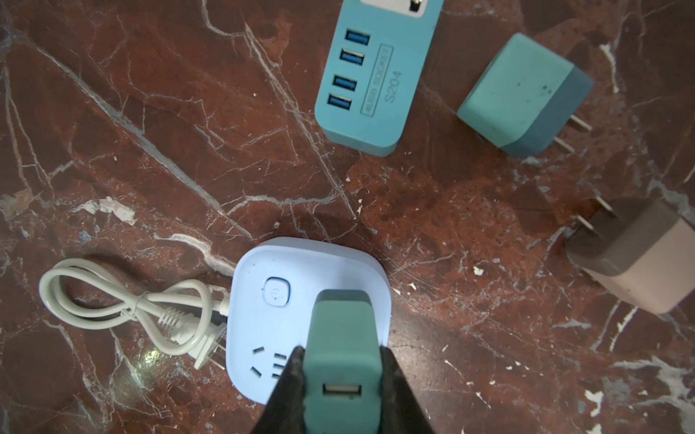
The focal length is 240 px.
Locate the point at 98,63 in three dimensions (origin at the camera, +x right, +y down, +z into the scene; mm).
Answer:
(-175, -107, 179)

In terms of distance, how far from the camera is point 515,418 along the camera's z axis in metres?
0.167

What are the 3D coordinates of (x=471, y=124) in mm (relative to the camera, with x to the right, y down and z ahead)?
(79, -52, 146)

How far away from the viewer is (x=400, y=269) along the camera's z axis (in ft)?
0.546

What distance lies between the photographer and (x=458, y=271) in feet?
0.531

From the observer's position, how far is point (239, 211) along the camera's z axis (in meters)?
0.177

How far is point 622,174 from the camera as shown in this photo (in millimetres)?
145

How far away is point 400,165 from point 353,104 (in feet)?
0.165

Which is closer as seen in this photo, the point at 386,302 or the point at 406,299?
the point at 386,302

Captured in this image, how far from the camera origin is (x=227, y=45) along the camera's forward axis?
166 millimetres

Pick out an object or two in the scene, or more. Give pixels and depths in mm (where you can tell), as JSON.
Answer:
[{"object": "pink-brown plug", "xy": [632, 255]}, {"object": "teal USB power strip", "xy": [375, 75], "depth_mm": 127}, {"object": "light-blue square socket hub", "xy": [270, 330], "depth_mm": 150}, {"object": "loose teal plug", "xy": [522, 98], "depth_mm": 124}]

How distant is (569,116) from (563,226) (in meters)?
0.065

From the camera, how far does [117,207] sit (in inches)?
7.41

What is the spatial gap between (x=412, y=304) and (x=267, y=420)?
126 millimetres

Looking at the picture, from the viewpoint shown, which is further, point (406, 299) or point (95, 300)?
point (95, 300)

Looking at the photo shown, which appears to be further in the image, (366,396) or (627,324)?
(627,324)

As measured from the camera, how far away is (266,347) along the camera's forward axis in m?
0.152
